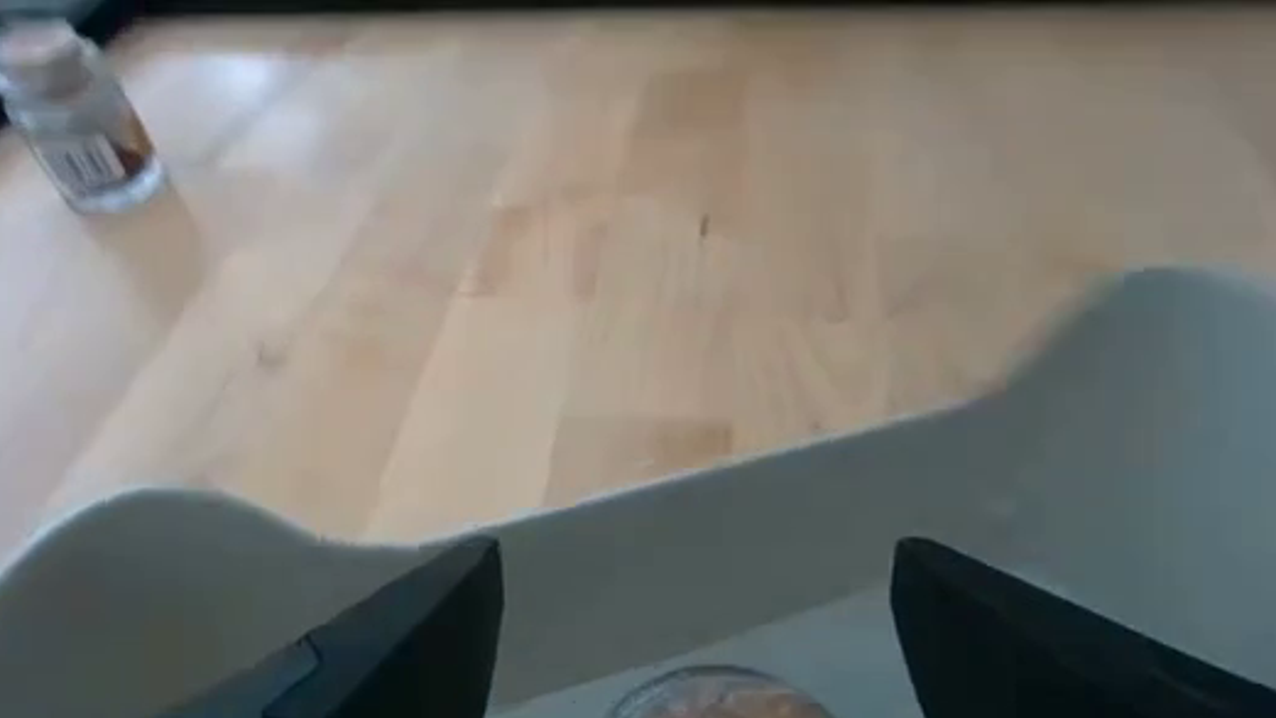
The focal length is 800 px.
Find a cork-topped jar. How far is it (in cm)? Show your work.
Position in the image: (52, 79)
Endpoints: (27, 139), (118, 85)
Size in the image = sqrt((118 - 27)**2 + (139 - 85)**2) = 106 px
Real size ~ 3.9 cm
Distance from the camera = focal length * real size / size in the image = 800 * 3.9 / 106 = 29.4 cm
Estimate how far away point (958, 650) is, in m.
0.089
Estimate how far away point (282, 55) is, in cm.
40.2
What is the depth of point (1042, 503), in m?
0.192
